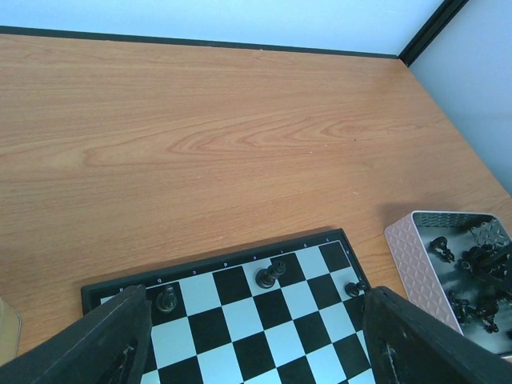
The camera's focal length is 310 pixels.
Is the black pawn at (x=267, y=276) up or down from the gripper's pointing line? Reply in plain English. In gripper coordinates, pointing straight at the black pawn at (x=267, y=276) requires the gripper to move down.
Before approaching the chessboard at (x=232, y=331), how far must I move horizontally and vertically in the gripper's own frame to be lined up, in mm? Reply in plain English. Move the gripper 21 millimeters left and 153 millimeters down.
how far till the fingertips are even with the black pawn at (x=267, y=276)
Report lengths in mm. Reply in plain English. 162 millimeters ahead.
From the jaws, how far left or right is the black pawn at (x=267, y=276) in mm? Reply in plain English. For the black pawn at (x=267, y=276): 10 millimeters right.
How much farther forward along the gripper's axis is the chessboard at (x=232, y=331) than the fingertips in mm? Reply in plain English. Something like 125 millimeters.
